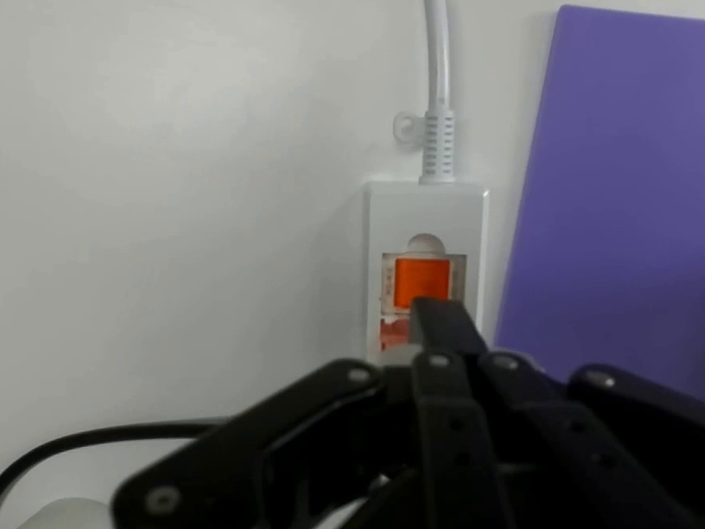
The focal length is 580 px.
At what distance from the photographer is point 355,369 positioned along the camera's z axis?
121mm

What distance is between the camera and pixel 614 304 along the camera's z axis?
269 millimetres

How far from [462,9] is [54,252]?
0.217 meters

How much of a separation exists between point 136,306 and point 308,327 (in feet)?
0.276

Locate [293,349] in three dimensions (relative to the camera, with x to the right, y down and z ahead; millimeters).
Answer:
(-29, 41, 280)

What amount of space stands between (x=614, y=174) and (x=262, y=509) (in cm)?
22.7

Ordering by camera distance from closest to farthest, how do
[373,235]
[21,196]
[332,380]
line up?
[332,380], [373,235], [21,196]

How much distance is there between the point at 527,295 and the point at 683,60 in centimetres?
11.7

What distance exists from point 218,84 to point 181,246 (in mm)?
76

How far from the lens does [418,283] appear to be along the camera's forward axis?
235 millimetres

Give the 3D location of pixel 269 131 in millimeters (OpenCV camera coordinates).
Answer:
(-38, -60, 262)

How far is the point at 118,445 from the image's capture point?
293 millimetres

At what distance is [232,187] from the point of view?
0.267 metres

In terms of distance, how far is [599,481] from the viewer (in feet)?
0.279

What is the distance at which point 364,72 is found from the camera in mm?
255

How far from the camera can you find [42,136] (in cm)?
26.6

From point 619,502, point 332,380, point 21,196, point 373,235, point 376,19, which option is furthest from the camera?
point 21,196

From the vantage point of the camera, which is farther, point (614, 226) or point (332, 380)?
point (614, 226)

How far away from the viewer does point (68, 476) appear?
11.69 inches

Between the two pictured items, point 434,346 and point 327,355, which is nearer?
point 434,346

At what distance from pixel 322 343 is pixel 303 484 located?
171mm

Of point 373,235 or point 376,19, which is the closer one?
point 373,235

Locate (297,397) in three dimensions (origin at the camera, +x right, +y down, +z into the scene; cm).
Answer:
(-1.1, 2.6, 11.2)
